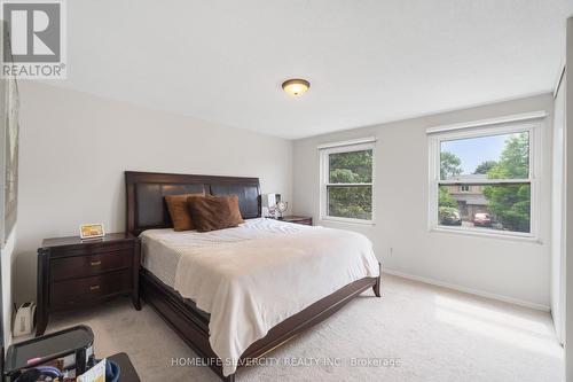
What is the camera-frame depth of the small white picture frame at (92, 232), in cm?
260.9
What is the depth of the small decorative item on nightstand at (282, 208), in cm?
476.2
